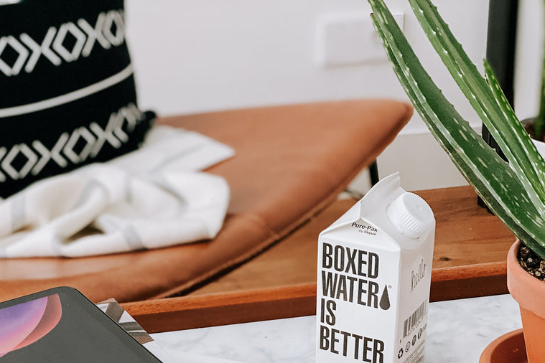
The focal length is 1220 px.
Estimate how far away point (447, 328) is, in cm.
100.2
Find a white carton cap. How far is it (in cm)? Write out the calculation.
Position in the image: (409, 215)
Edges: (393, 200), (426, 230)
Size in the image = √((426 − 393)² + (230 − 200)²) = 45 px
Physical size ≈ 3.1 cm
Distance = focal length × physical size / size in the image = 1220 × 3.1 / 45 = 84.0 cm
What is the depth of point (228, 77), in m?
2.165
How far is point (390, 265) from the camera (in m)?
0.864
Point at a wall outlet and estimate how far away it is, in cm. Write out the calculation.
Position in the image: (350, 39)
Edges: (317, 44), (402, 26)
Size in the image = √((402 − 317)² + (44 − 26)²) = 87 px
Physical size ≈ 13.4 cm
Distance = focal length × physical size / size in the image = 1220 × 13.4 / 87 = 187.9 cm
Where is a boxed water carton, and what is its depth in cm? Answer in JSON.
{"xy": [375, 285], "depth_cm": 87.9}
